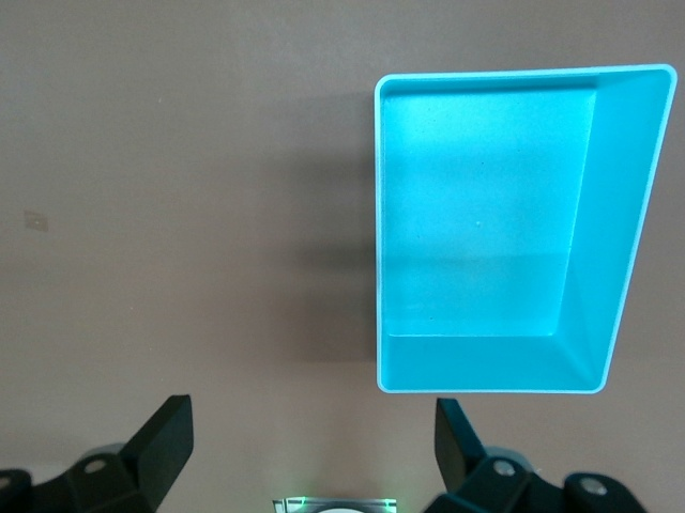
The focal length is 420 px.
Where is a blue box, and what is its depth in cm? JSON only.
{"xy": [515, 175], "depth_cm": 46.3}
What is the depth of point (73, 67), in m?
0.45
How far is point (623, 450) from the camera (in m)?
0.59
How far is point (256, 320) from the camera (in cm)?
54.6
